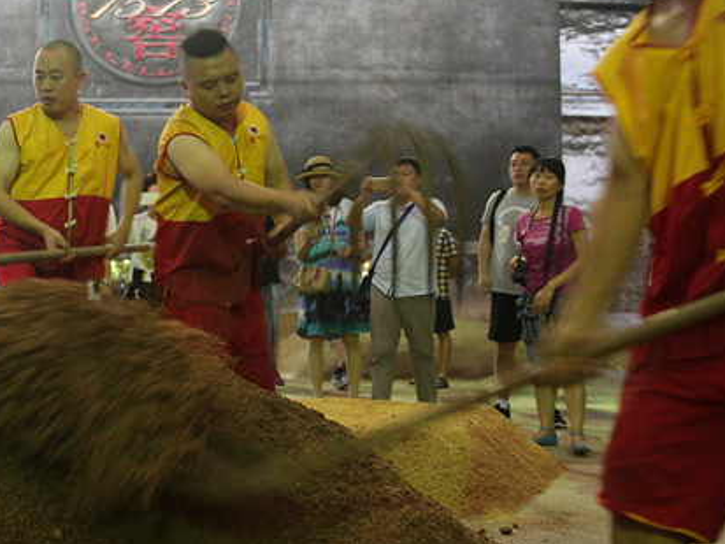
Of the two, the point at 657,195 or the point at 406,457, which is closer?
the point at 657,195

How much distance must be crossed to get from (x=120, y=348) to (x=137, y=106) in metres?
7.42

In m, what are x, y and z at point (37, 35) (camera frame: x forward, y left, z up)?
(9.17, 3.37, 2.47)

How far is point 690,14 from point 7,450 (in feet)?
5.68

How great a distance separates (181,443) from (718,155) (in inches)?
48.8

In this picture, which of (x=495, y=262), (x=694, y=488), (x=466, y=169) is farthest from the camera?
(x=466, y=169)

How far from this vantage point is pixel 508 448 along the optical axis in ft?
14.6

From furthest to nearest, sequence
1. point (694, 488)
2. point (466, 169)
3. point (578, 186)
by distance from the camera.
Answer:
point (578, 186), point (466, 169), point (694, 488)

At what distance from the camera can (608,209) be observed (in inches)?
78.3

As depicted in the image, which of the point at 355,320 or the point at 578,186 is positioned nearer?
the point at 355,320

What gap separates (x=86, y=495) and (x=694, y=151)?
1.43 m

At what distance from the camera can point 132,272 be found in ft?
21.7

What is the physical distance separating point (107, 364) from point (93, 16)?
311 inches

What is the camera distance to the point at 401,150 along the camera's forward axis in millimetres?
8416

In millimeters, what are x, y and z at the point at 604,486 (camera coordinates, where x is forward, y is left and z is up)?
(1857, -446, -405)

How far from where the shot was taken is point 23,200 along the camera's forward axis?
3.55 metres

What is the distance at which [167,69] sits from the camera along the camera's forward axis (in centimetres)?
919

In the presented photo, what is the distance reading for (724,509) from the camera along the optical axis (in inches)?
70.5

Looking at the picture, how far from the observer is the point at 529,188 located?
615 centimetres

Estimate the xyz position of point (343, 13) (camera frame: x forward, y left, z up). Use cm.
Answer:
(974, 22, 272)

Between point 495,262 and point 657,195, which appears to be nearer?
point 657,195

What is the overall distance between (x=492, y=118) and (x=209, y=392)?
26.6ft

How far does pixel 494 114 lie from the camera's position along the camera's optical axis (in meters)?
9.98
